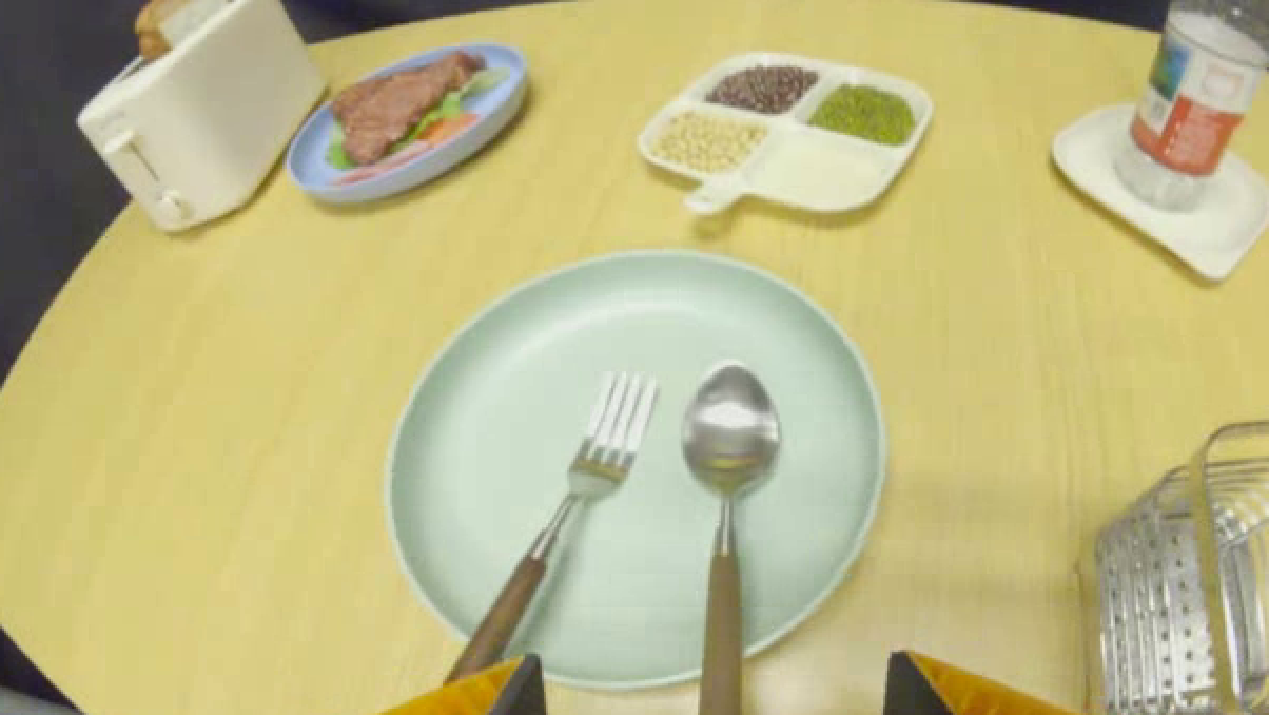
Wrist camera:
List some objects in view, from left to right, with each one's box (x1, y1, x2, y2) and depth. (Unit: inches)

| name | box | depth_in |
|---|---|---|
| blue oval plate | [285, 42, 527, 205] | 18.1 |
| steak | [331, 51, 483, 165] | 17.2 |
| light green plate | [388, 251, 885, 690] | 11.2 |
| fork with brown handle | [447, 371, 658, 681] | 11.2 |
| white divided dish | [639, 51, 934, 215] | 14.8 |

